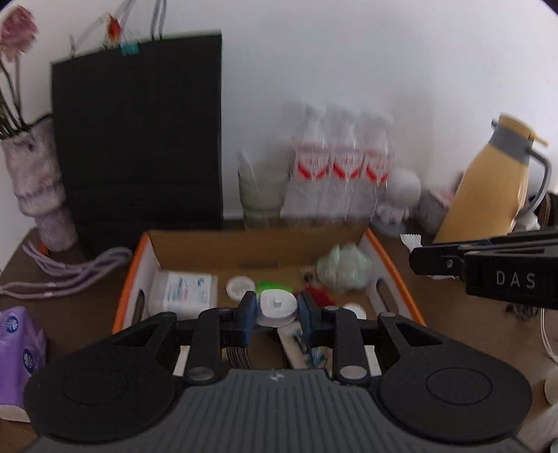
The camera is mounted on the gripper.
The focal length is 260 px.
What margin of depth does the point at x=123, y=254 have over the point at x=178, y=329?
26.5 cm.
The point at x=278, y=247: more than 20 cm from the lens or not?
Yes.
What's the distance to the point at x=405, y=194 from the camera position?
44.6 cm.
